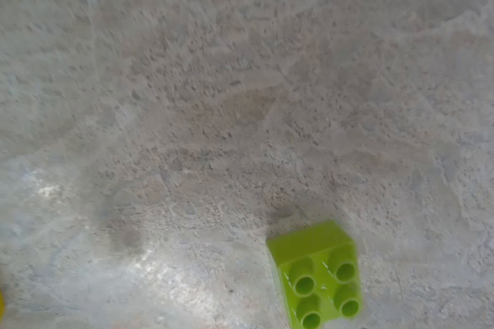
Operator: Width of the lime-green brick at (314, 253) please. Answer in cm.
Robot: 3.1
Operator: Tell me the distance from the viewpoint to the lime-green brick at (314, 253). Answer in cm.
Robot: 11.2
